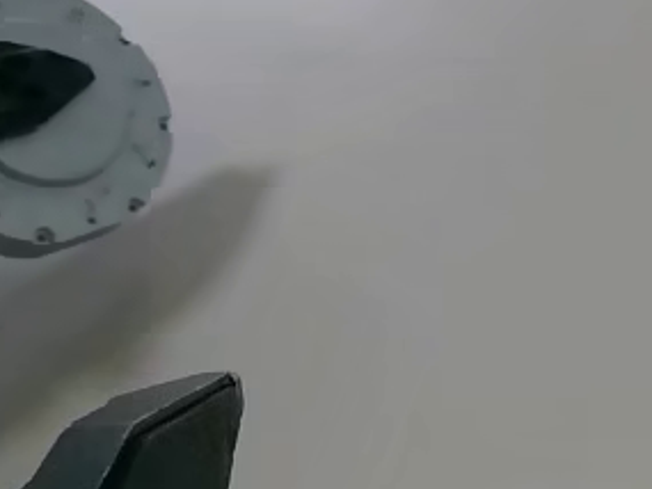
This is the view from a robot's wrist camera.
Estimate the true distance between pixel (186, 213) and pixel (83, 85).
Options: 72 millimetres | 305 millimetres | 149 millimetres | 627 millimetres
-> 72 millimetres
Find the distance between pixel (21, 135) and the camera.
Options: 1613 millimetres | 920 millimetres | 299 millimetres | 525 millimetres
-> 299 millimetres
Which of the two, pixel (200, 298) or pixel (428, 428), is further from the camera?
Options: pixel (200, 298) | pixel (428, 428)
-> pixel (200, 298)
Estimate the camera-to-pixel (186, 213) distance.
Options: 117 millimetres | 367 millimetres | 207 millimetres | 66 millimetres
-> 367 millimetres
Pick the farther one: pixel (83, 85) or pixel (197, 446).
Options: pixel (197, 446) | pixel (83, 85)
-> pixel (83, 85)
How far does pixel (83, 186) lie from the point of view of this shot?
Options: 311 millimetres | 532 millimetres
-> 311 millimetres
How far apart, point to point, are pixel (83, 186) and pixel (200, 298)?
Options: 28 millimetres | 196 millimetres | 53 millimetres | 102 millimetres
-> 53 millimetres
